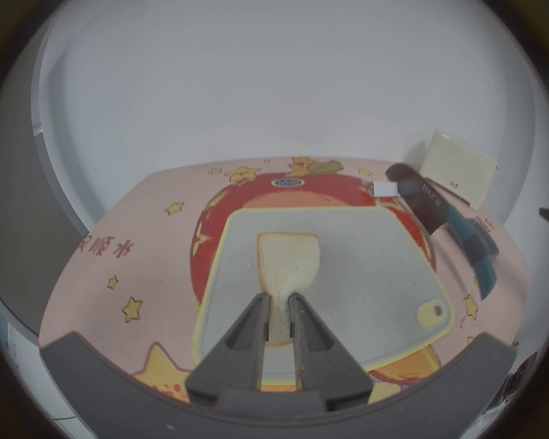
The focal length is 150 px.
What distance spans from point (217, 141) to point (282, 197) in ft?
0.956

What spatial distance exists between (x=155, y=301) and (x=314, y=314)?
0.155 m

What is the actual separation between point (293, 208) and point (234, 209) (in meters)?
0.096

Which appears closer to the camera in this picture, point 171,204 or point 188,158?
point 171,204

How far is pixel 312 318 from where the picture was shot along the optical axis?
0.064m

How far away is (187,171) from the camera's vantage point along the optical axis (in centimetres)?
39.4

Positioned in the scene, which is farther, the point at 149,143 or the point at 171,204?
the point at 149,143

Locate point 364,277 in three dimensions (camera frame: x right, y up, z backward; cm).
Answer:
(9.2, -6.0, -13.3)

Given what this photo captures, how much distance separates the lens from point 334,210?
0.225 m

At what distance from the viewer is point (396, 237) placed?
17.2cm

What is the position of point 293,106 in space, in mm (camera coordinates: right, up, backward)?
(50, 303, -340)

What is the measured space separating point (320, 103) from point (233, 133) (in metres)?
0.254

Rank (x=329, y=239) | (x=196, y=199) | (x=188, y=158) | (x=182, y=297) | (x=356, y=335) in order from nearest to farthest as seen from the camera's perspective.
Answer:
(x=356, y=335)
(x=182, y=297)
(x=329, y=239)
(x=196, y=199)
(x=188, y=158)

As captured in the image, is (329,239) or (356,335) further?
(329,239)

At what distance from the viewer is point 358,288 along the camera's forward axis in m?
0.125

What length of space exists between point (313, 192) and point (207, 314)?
249mm

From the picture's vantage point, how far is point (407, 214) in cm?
21.1

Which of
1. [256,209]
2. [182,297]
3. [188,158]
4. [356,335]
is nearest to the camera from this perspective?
[356,335]

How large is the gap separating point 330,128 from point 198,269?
0.461 metres

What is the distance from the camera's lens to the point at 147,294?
119mm

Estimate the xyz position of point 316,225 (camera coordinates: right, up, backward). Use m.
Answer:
(0.057, -0.008, -0.199)

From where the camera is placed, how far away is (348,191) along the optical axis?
0.276 meters

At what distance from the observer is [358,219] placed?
0.206m
